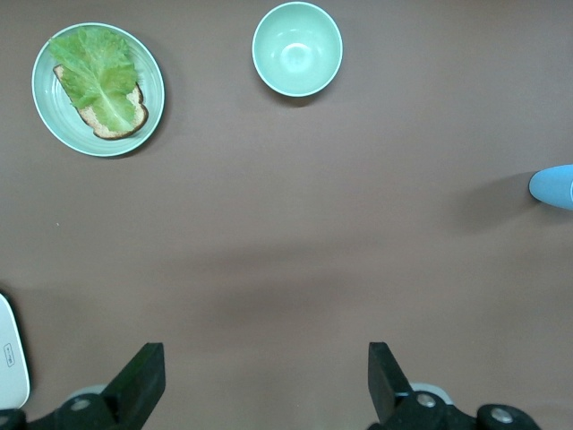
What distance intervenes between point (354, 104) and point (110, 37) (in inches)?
15.60

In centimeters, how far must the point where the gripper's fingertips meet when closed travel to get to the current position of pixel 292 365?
52.3

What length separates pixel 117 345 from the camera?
622mm

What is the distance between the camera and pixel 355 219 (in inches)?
24.00

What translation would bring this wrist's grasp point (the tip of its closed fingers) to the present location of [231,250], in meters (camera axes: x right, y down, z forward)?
(-0.091, -0.007, 0.443)

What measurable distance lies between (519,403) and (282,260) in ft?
1.81

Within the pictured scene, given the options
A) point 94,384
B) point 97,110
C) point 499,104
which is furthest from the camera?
point 94,384

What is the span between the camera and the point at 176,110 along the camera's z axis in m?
0.57

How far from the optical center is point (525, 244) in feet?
2.07

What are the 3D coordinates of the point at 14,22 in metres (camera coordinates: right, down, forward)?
(-0.428, -0.306, 0.540)

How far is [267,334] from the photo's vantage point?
0.63m

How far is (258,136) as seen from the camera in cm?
58.1

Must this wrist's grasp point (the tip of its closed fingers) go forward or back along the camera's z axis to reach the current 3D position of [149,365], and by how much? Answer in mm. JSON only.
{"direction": "back", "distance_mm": 29}

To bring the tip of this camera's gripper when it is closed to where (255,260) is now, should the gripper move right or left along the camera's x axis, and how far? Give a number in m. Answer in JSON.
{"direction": "left", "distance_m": 0.049}

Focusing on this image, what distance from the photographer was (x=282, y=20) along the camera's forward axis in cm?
52.4

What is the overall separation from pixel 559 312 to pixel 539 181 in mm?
262

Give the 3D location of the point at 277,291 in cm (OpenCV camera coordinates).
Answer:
(-2.2, 13.0, 62.1)

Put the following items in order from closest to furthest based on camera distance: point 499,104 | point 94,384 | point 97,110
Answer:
point 97,110
point 499,104
point 94,384

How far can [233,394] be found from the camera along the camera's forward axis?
646mm

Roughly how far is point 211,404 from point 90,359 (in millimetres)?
235

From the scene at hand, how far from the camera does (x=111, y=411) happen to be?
0.358 feet

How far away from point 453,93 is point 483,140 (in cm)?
9.7

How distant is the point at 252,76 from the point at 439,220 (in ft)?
1.33

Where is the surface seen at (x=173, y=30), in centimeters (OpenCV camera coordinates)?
(-18.6, -30.1, 55.2)

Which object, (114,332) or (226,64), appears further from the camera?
(114,332)
